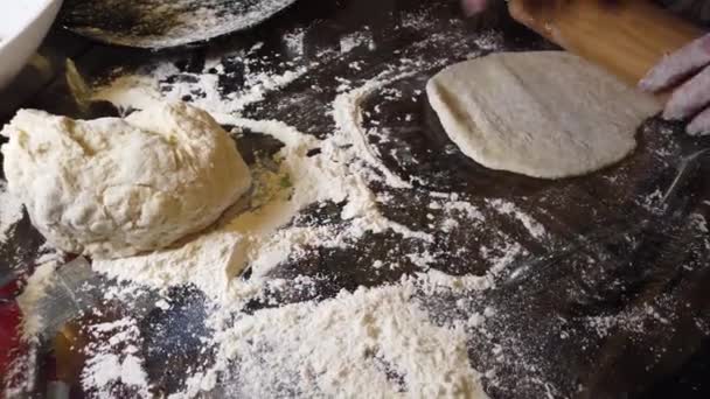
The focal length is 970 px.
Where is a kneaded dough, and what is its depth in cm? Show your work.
Position in the image: (538, 112)
Opposite edges: (429, 100), (655, 112)
Span in pixels = √((655 - 429)² + (112 - 100)²) = 226 px
Physical span ≈ 19.0 cm
Distance = focal length × physical span / span in pixels = 970 × 19.0 / 226 = 81.5 cm
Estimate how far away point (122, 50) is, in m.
0.869
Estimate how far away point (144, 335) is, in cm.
67.1
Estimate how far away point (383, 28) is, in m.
0.905
